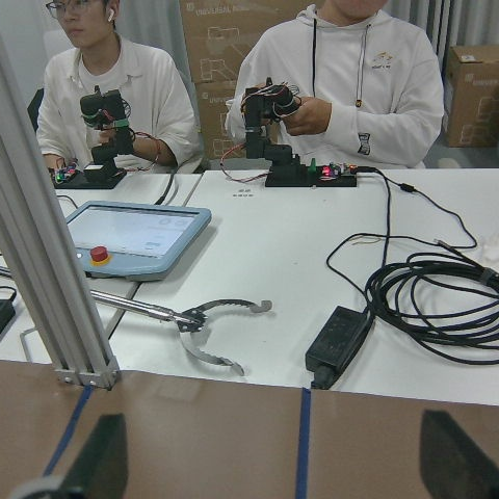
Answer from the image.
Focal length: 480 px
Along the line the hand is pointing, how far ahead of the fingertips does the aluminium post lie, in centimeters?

26.0

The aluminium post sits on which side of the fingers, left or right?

left

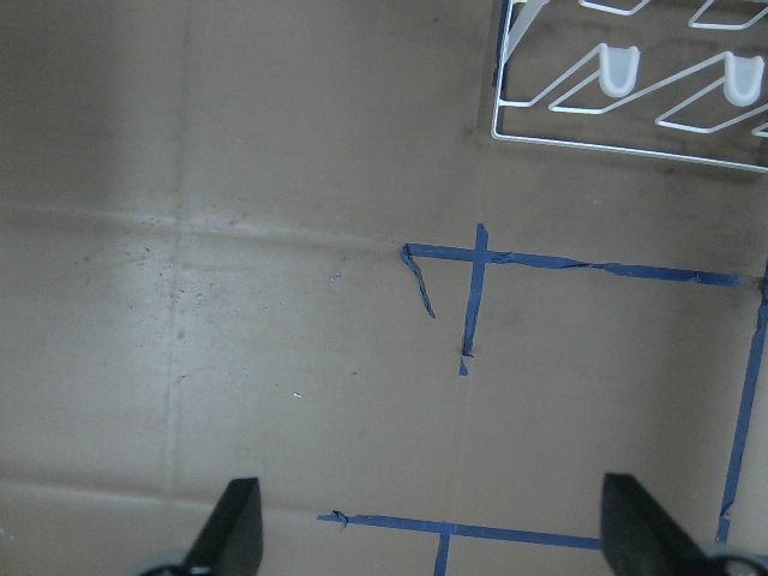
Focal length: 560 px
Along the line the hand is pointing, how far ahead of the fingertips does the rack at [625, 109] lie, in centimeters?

29.9

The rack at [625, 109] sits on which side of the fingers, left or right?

right

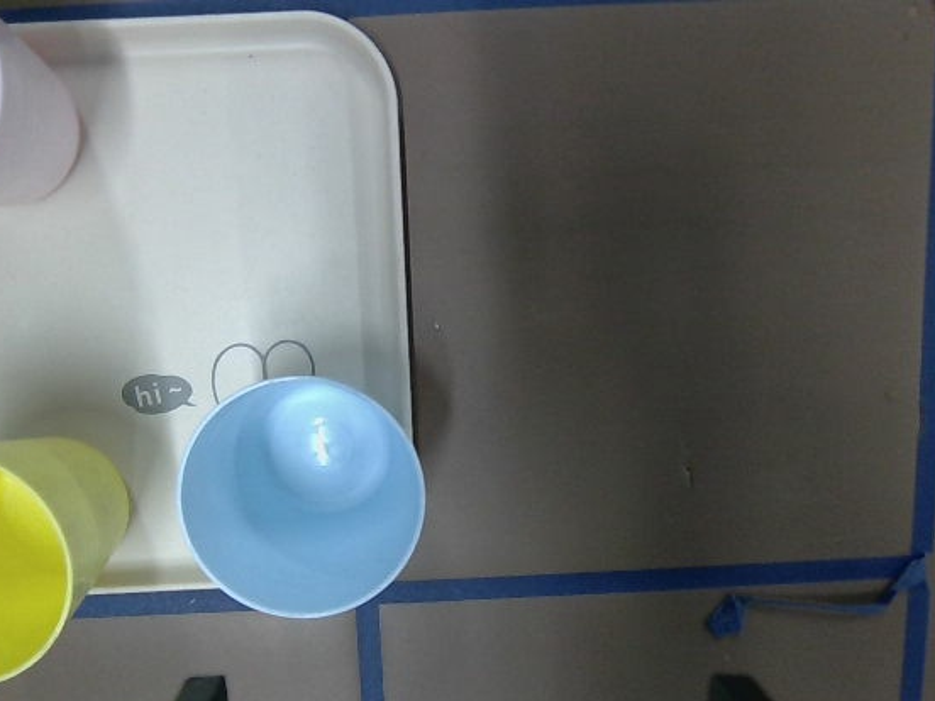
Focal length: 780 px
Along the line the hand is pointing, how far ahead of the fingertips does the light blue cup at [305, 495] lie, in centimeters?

14.1

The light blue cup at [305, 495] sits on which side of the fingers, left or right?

left

